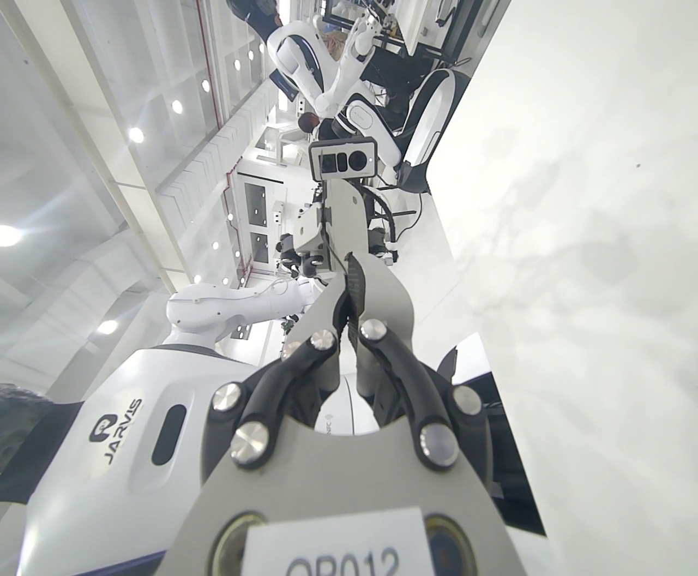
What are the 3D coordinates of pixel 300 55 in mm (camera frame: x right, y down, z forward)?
(-260, -1054, 1185)

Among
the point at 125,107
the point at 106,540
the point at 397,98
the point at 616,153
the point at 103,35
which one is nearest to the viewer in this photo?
the point at 616,153

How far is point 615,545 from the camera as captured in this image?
14.7 cm

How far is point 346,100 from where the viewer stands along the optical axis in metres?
1.34

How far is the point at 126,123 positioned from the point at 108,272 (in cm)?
244.0

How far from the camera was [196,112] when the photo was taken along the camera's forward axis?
477.5 cm

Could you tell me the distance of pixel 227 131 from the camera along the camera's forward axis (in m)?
5.07

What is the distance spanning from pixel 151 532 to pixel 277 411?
38.7 cm

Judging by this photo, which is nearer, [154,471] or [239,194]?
[154,471]

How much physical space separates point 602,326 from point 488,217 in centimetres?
17.4

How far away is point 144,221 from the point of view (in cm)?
433.1

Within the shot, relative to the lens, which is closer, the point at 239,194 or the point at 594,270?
the point at 594,270

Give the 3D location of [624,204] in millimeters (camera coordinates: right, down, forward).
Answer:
(193, -49, 176)

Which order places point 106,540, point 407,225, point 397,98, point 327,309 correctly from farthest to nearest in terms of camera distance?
1. point 407,225
2. point 397,98
3. point 106,540
4. point 327,309

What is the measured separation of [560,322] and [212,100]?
6782mm

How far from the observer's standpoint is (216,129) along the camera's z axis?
529.8cm

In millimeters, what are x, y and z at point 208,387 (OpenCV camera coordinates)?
(-233, 182, 385)

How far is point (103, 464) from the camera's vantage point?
288 mm

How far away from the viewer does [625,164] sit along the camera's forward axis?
17.9 centimetres

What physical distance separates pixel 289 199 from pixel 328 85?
15.677 ft

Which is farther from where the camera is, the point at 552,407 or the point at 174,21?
the point at 174,21

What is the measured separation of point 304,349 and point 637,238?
22.8cm

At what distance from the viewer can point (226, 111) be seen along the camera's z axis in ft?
17.12
